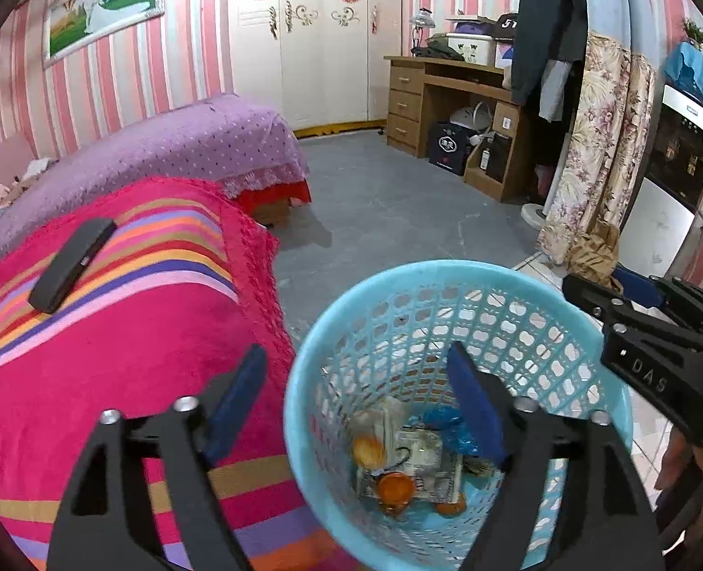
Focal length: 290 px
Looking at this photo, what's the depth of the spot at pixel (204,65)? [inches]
71.1 in
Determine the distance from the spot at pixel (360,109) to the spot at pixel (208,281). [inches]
101.9 in
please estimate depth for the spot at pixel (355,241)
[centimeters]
111.9 cm
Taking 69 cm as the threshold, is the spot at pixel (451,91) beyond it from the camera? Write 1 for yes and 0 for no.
1
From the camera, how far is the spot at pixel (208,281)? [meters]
0.243 m
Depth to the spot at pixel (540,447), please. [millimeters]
53 mm
